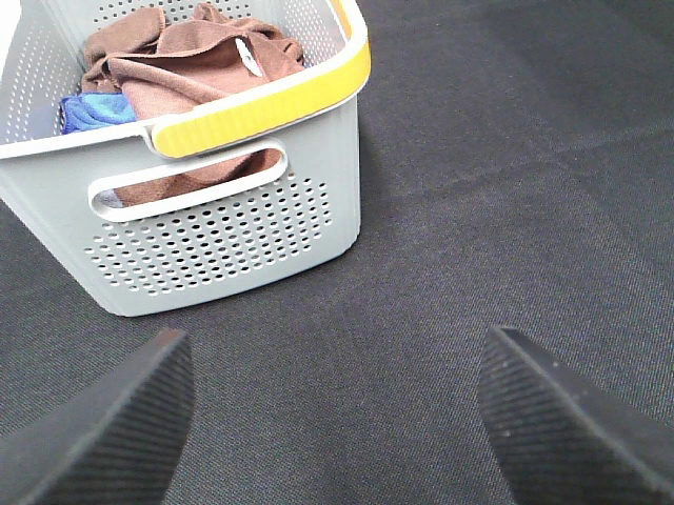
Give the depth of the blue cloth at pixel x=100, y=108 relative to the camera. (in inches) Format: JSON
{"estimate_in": 19.1}
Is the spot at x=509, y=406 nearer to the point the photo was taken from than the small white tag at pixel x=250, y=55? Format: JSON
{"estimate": true}
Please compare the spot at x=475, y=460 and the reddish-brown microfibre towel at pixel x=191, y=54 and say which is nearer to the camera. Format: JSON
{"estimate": "spot at x=475, y=460"}
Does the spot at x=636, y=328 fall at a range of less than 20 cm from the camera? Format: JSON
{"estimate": false}
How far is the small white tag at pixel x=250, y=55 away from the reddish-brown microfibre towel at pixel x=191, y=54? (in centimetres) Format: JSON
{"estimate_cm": 5.6}
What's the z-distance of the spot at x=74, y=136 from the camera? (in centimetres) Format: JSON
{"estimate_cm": 28.6}
